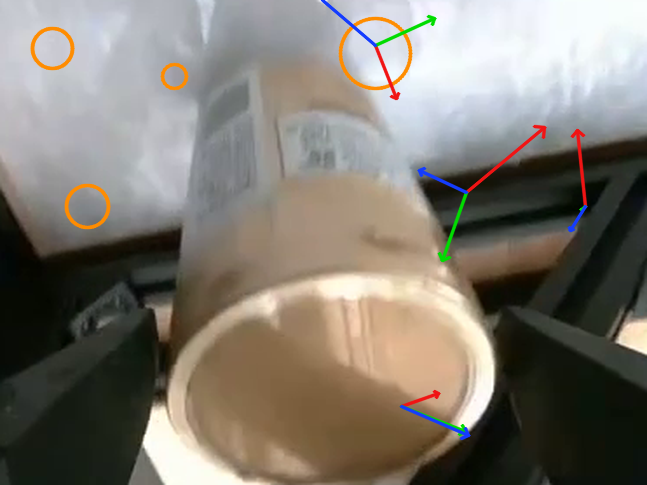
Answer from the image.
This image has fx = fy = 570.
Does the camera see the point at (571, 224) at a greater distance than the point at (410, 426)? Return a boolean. True
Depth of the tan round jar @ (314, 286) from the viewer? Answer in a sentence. Along the camera's viewing axis, the tan round jar @ (314, 286) is 8.8 centimeters out.
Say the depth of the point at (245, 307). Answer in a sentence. The depth of the point at (245, 307) is 9.0 centimeters.
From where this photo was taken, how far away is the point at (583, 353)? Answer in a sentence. From the lens, the point at (583, 353) is about 8.6 centimeters away.
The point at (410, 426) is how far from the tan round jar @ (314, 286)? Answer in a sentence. Measured point to point, the tan round jar @ (314, 286) and the point at (410, 426) are 3.8 centimeters apart.
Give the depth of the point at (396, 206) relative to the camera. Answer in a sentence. The picture puts the point at (396, 206) at a depth of 10.8 centimeters.
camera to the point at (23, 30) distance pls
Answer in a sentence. Judging by eye, the point at (23, 30) is 16.1 centimeters from the camera.
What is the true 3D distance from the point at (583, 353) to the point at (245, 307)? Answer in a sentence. The actual distance between the point at (583, 353) and the point at (245, 307) is close to 5.1 centimeters.
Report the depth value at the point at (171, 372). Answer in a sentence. Judging by eye, the point at (171, 372) is 9.7 centimeters from the camera.
